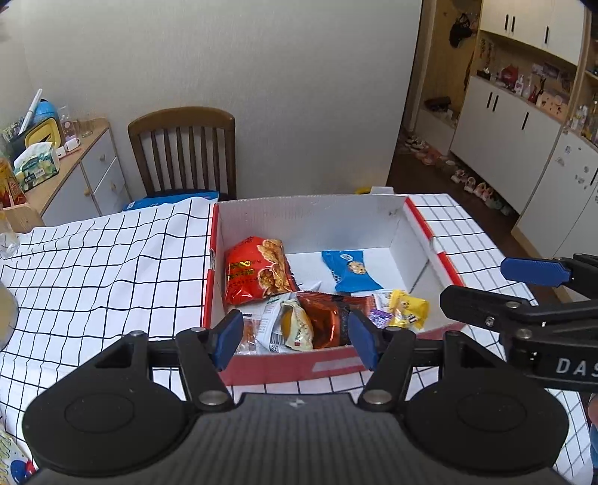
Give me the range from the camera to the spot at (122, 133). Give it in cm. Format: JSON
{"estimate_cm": 91.6}
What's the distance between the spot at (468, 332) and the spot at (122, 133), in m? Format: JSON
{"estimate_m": 1.275}
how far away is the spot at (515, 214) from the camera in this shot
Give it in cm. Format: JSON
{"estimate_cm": 178.5}
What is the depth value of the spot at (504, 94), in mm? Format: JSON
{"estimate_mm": 1474}
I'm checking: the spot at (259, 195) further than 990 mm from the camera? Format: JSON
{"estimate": true}
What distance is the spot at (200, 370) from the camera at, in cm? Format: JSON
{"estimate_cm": 7.1}
